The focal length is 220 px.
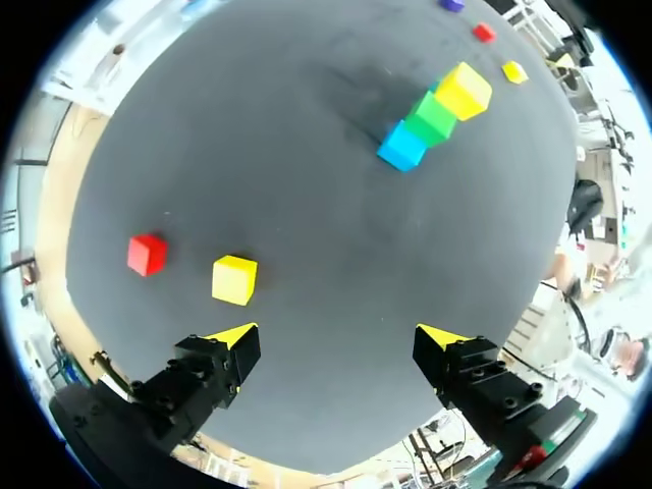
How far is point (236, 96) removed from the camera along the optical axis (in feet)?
0.501

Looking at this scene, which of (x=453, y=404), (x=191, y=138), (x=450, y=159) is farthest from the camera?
(x=450, y=159)

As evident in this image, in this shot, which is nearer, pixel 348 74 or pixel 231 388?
pixel 231 388

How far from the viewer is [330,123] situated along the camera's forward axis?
17.1 cm

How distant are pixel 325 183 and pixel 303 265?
7.4 centimetres

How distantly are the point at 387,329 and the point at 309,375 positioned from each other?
10.1 cm

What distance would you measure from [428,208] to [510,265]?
0.165m

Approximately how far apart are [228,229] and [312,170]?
0.091 metres

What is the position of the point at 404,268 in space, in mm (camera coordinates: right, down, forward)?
(67, 19, 201)

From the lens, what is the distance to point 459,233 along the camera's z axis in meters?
0.203

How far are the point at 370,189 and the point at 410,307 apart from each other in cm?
12.5

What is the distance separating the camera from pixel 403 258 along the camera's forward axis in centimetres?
19.9

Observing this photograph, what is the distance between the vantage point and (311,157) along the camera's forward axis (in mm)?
174

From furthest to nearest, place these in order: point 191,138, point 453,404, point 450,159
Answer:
point 450,159, point 191,138, point 453,404

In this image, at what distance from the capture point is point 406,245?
0.647 ft

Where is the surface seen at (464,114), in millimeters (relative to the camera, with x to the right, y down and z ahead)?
(95, -100, 115)

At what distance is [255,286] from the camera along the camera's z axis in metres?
0.187

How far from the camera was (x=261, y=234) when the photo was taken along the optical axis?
0.180 meters

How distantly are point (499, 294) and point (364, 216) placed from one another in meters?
0.224

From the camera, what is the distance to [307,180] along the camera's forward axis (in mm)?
177

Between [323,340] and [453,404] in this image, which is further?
[323,340]

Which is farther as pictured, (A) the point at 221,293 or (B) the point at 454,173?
(B) the point at 454,173

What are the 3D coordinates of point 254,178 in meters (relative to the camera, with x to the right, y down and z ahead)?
(-0.071, -0.061, 0.171)
